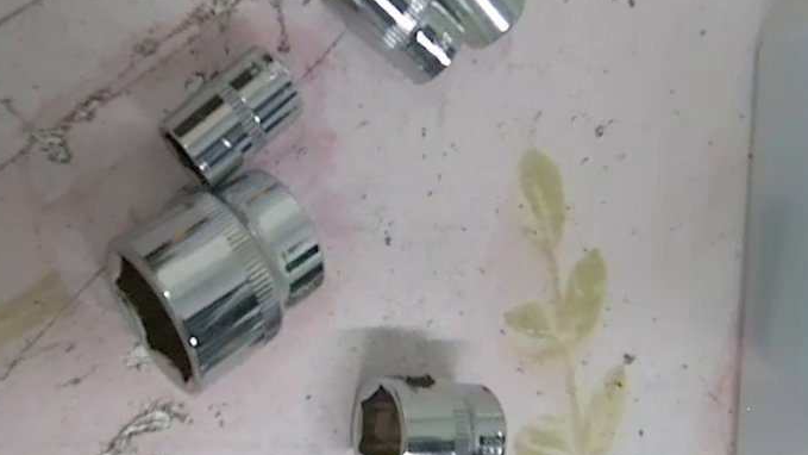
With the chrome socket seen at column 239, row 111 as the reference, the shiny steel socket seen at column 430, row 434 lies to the right in the picture.
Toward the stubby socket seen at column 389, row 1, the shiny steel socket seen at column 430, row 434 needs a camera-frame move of 9 millimetres to the left, 86 millimetres up and 5 millimetres back.
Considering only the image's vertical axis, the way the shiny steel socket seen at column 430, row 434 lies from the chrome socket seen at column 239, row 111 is down.
